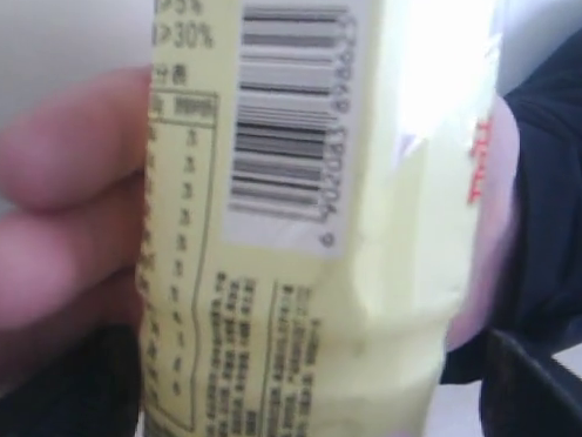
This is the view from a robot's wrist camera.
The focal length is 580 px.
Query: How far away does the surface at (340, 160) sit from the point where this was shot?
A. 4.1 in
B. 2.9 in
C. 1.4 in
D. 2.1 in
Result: B
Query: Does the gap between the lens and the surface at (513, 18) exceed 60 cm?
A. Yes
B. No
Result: B
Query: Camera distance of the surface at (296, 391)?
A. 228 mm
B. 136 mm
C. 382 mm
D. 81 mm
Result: D
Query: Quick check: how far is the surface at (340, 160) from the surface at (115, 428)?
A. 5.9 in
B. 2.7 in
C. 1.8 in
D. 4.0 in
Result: B
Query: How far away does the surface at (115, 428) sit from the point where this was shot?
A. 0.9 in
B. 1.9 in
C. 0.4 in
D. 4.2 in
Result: D
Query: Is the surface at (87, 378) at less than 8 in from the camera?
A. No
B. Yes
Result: B
